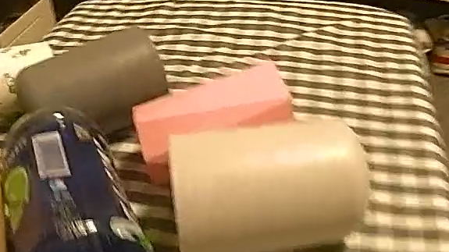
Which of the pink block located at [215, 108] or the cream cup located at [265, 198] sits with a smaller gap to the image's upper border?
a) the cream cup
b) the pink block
b)
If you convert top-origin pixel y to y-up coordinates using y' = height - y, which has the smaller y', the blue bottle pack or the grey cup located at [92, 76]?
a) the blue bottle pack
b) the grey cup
a)
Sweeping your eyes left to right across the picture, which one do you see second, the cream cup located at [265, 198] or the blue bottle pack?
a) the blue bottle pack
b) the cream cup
b)
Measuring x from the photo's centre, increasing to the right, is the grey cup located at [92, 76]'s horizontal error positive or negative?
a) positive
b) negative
b)
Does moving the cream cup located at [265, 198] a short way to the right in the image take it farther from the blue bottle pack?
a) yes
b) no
a)
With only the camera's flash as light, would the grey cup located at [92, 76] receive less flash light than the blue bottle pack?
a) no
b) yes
b)
